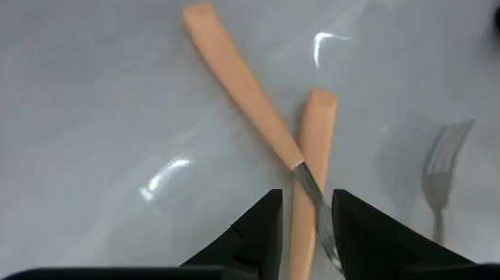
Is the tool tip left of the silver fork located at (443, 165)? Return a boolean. true
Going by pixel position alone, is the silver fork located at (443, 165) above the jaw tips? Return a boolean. true
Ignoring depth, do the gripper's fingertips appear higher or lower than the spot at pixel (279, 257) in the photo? higher
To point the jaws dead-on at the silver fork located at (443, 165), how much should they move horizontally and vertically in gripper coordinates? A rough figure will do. right 100 mm, then down 26 mm
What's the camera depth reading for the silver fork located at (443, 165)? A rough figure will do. 212 mm
